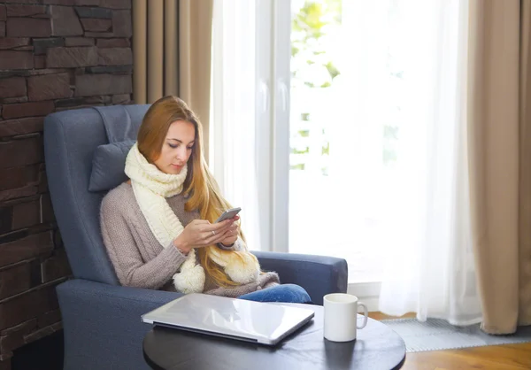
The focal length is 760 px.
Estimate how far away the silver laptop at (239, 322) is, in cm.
167.8
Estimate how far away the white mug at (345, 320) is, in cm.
158.8
